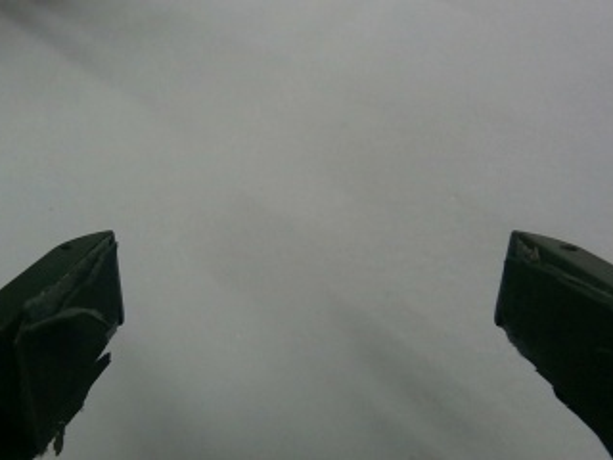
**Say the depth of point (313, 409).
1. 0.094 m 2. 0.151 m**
2

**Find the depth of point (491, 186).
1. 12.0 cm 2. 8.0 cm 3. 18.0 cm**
3

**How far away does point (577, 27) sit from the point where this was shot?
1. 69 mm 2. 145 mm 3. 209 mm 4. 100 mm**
3

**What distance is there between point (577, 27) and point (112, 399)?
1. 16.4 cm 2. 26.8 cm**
2

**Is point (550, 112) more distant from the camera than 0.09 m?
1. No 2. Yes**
2

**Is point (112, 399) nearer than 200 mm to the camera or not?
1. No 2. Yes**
2

